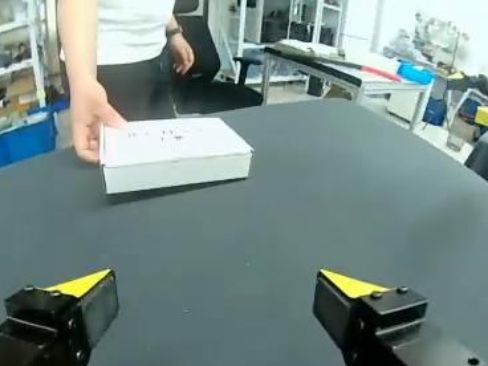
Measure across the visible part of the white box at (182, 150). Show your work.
Real size ≈ 21.0 cm
Endpoints: (100, 161), (247, 143)
Size in pixels = √((247 − 100)² + (161 − 143)²) = 148 px
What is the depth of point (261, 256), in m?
0.291
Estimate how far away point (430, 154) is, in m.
0.516
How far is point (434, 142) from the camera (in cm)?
245.6
